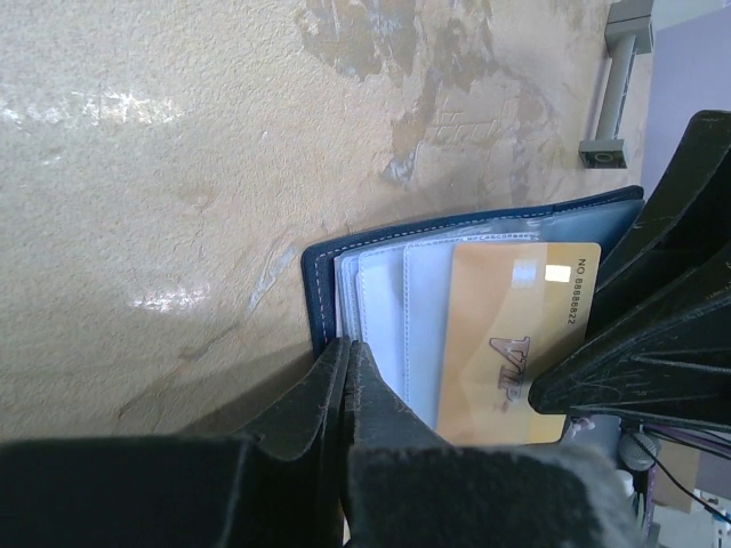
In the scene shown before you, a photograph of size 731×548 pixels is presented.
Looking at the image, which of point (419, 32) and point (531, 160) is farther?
point (531, 160)

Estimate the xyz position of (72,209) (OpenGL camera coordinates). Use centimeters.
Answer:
(-5.9, 1.3, -8.7)

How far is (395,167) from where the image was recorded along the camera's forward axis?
16.6 centimetres

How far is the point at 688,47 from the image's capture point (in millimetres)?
542

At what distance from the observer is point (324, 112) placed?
13.5 centimetres

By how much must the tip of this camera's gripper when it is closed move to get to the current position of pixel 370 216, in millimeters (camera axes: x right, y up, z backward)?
(7, 46, -11)

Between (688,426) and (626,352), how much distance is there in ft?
0.14

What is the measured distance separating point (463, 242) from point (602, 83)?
0.32 m

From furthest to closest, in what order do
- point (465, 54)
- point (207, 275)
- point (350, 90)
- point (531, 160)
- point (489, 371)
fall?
point (531, 160)
point (465, 54)
point (489, 371)
point (350, 90)
point (207, 275)

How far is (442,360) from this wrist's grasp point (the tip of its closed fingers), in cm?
3.8

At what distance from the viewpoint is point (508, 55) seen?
228 mm

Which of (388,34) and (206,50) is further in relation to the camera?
(388,34)

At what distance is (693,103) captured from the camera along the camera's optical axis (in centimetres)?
55.5

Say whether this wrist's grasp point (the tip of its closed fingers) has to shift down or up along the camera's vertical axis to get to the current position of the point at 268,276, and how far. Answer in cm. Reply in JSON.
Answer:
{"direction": "up", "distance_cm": 2.5}

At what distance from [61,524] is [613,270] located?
17.3 centimetres

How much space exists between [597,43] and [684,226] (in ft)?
0.88

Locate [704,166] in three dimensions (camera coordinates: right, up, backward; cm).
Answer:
(11.4, 3.8, -15.1)

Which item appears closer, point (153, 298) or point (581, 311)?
point (153, 298)

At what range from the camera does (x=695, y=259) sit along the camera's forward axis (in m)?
0.17

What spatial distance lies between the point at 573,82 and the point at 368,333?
0.27 m

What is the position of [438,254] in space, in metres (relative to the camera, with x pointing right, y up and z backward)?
(0.022, 0.008, -0.152)

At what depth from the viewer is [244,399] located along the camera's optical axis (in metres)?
0.13

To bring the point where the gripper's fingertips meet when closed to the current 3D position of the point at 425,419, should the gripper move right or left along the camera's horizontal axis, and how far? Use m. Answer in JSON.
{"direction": "right", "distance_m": 0.028}

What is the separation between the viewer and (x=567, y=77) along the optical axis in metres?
0.30

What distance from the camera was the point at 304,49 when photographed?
0.13 meters

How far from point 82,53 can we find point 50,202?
0.03 m

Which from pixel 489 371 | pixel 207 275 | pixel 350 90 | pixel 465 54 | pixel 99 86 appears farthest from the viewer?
pixel 465 54
